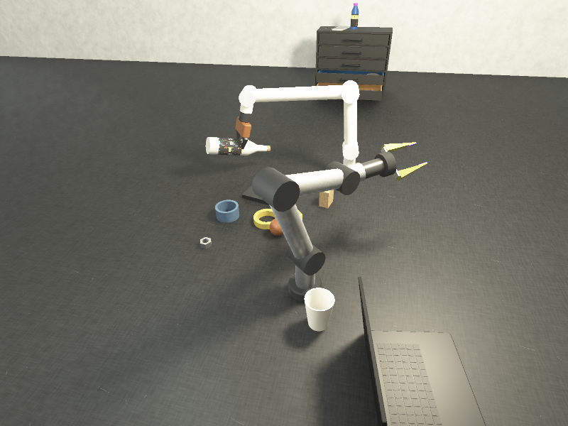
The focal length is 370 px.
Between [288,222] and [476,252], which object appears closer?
[288,222]

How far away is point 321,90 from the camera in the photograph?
1.508 m

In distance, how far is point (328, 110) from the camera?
8.213 ft

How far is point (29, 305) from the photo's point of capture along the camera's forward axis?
3.742 feet

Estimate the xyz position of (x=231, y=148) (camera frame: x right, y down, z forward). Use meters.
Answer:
(-0.235, -0.293, 1.656)

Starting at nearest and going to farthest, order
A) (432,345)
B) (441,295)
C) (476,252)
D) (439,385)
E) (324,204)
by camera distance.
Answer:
(439,385) < (432,345) < (441,295) < (476,252) < (324,204)

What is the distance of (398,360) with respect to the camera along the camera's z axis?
0.950 metres

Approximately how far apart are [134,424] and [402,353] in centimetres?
67.5

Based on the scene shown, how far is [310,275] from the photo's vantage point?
3.519ft

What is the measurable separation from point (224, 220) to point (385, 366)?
2.667ft

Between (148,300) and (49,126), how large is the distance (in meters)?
1.835

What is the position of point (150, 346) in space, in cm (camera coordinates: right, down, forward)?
(-36.9, 36.7, 101.4)

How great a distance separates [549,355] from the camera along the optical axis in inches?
38.10

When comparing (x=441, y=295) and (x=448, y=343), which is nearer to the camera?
(x=448, y=343)

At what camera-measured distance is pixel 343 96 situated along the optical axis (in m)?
1.487

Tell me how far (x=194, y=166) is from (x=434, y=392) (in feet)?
4.751

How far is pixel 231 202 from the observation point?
1.518 metres
